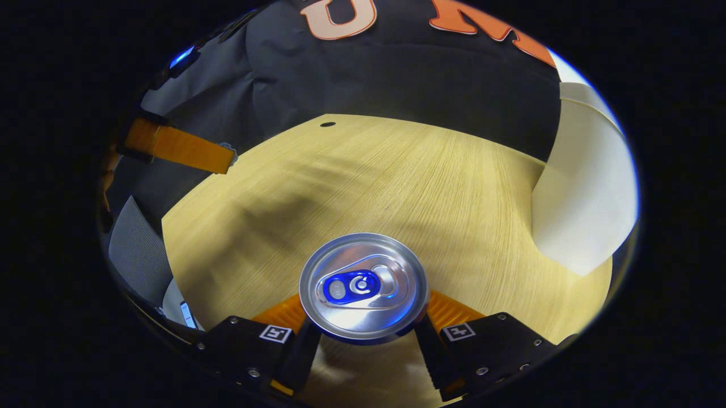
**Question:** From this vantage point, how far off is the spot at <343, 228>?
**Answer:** Roughly 21.7 cm.

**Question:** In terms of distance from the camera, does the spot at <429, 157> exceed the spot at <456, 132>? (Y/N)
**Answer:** N.

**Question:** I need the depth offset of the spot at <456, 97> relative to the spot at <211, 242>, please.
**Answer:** Roughly 12.5 cm.

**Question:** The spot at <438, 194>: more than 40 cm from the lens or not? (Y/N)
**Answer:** N.

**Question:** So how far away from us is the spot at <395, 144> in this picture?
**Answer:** Roughly 36.5 cm.

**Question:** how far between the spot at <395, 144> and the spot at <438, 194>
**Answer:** Roughly 18.4 cm.

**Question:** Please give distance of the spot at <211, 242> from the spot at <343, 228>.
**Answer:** Roughly 21.8 cm.

